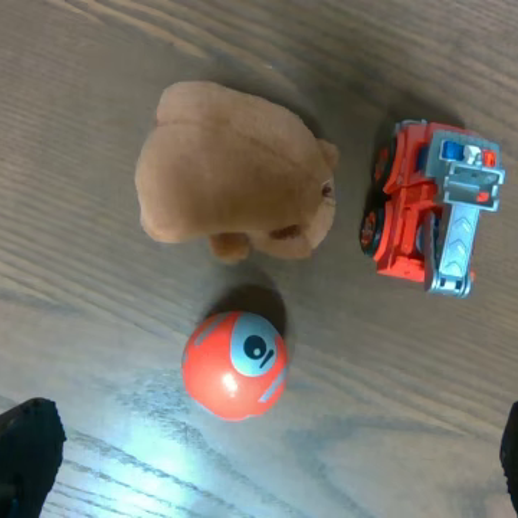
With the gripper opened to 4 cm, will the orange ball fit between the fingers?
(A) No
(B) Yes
A

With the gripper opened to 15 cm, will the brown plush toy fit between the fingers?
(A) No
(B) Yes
B

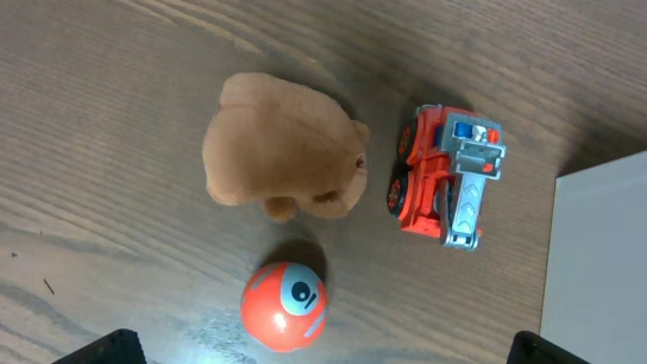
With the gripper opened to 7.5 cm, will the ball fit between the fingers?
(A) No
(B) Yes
B

